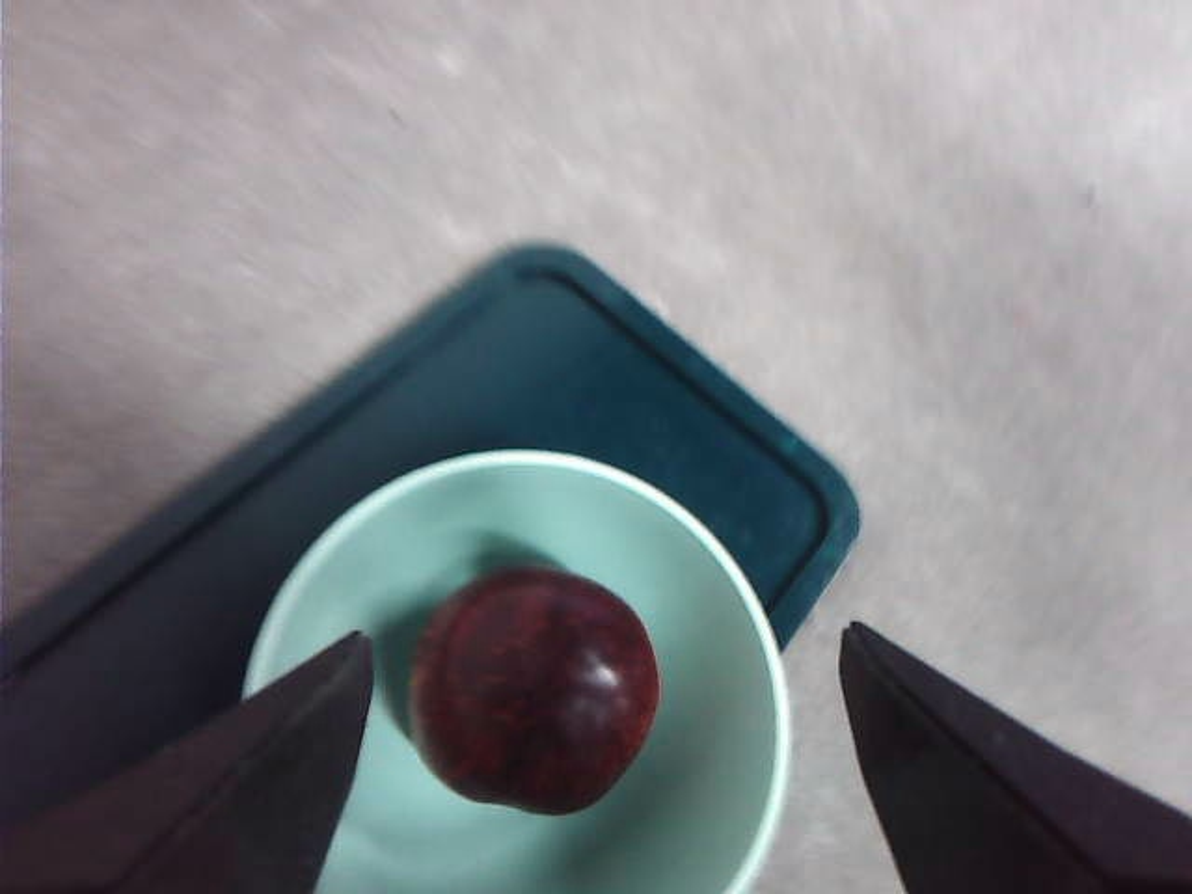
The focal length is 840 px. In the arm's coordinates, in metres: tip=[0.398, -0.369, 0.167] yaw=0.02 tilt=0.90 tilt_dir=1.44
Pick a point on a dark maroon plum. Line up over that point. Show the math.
Dark maroon plum: pixel (537, 688)
Going straight down, the gripper lands at: (551, 755)
Offset right in the picture ≈ -0.005 m
Offset up in the picture ≈ 0.013 m
Picture right, in the arm's axes = (cos(yaw), sin(yaw)) = (cos(0.02), sin(0.02)) = (1.000, 0.020)
Picture up, in the arm's axes = (-sin(yaw), cos(yaw)) = (-0.020, 1.000)
Move = offset right * picture right + offset up * picture up = -0.005 * (1.000, 0.020) + 0.013 * (-0.020, 1.000) = (-0.005, 0.013) m
New position = tip + move = (0.398, -0.369) + (-0.005, 0.013) = (0.393, -0.356) m
Length of the move = sqrt((-0.005)^2 + 0.013^2) = 0.014 m
Lined up already (within 0.02 m)? 0.014 < 0.02, so yes
